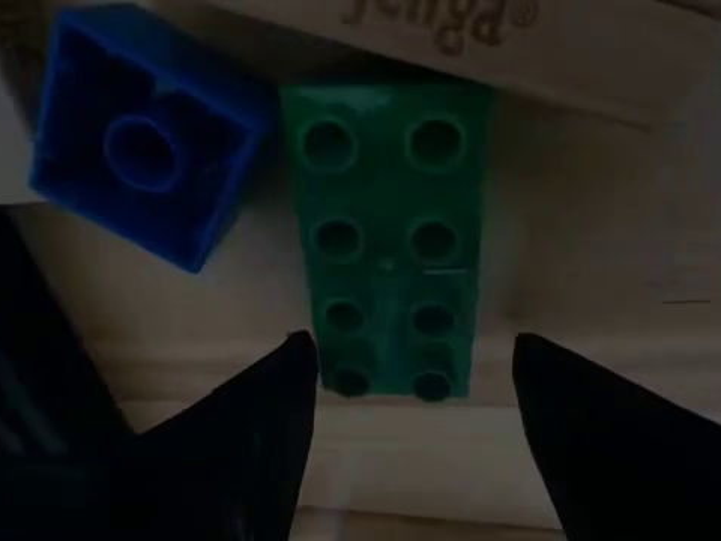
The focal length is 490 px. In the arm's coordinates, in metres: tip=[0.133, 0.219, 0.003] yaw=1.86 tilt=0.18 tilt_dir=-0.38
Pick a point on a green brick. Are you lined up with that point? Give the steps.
Green brick: at (385, 140)
Where the gripper would land: (422, 359)
Error right in the picture ≈ -0.007 m
Error up in the picture ≈ 0.051 m
Picture right, in the arm's axes = (cos(yaw), sin(yaw)) = (cos(1.86), sin(1.86)) = (-0.285, 0.958)
Picture up, in the arm's axes = (-sin(yaw), cos(yaw)) = (-0.958, -0.285)
Move = error right · picture right + error up · picture up = -0.007 · (-0.285, 0.958) + 0.051 · (-0.958, -0.285) = (-0.047, -0.021) m
Target = tip + move = (0.133, 0.219) + (-0.047, -0.021) = (0.086, 0.198) m
Length of the move = √((-0.047)² + (-0.021)²) = 0.051 m
Lined up (within 0.02 m)? 0.051 ≥ 0.02, so no
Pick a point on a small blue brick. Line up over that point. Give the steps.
Small blue brick: at (155, 126)
Where the gripper would land: (422, 359)
Error right in the picture ≈ -0.044 m
Error up in the picture ≈ 0.054 m
Picture right, in the arm's axes = (cos(yaw), sin(yaw)) = (cos(1.86), sin(1.86)) = (-0.285, 0.958)
Picture up, in the arm's axes = (-sin(yaw), cos(yaw)) = (-0.958, -0.285)
Move = error right · picture right + error up · picture up = -0.044 · (-0.285, 0.958) + 0.054 · (-0.958, -0.285) = (-0.039, -0.058) m
Target = tip + move = (0.133, 0.219) + (-0.039, -0.058) = (0.094, 0.161) m
Length of the move = √((-0.039)² + (-0.058)²) = 0.070 m
Already lined up (within 0.02 m)? 0.070 ≥ 0.02, so no
